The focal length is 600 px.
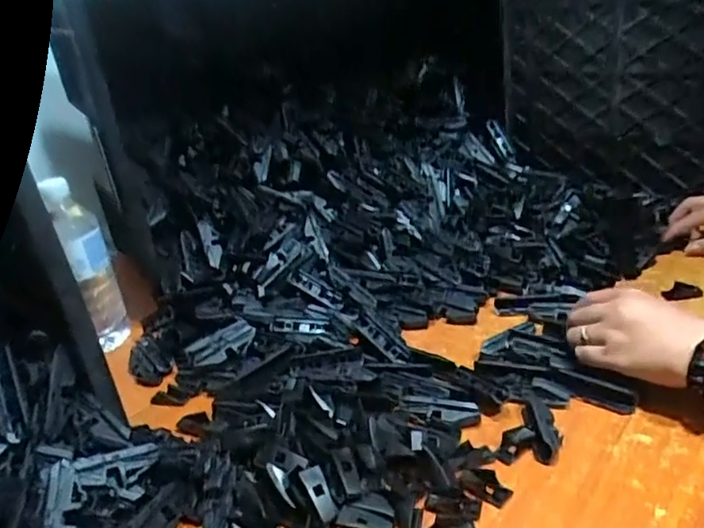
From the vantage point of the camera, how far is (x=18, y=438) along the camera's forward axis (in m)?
0.43

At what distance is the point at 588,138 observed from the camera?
0.92 meters

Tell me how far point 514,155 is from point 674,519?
68.9 centimetres

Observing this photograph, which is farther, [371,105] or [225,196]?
[371,105]

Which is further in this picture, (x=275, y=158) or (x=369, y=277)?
(x=275, y=158)

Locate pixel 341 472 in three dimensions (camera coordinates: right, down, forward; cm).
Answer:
(-0.8, 16.2, 46.3)

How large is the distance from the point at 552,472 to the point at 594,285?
313mm

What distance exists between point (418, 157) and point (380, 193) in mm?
124

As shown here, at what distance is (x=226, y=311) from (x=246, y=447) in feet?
0.69

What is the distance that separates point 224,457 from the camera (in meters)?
0.52

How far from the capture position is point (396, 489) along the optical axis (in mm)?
463

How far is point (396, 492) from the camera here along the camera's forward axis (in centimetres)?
46.0

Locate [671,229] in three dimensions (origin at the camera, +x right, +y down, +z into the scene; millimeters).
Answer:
(424, -46, 794)

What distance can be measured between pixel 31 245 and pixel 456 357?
16.52 inches

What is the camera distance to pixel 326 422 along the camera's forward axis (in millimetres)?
517

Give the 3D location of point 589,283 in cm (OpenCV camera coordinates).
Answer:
(28.8, 2.4, 72.5)

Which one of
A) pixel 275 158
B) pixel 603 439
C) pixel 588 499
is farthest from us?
pixel 275 158

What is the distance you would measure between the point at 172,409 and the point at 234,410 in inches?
3.34

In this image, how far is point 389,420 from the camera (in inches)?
20.66

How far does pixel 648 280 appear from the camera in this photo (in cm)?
73.1

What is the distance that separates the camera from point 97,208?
39.46 inches

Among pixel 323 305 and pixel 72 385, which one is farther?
pixel 323 305

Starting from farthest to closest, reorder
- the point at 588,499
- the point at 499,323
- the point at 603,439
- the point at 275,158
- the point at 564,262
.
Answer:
the point at 275,158 → the point at 564,262 → the point at 499,323 → the point at 603,439 → the point at 588,499
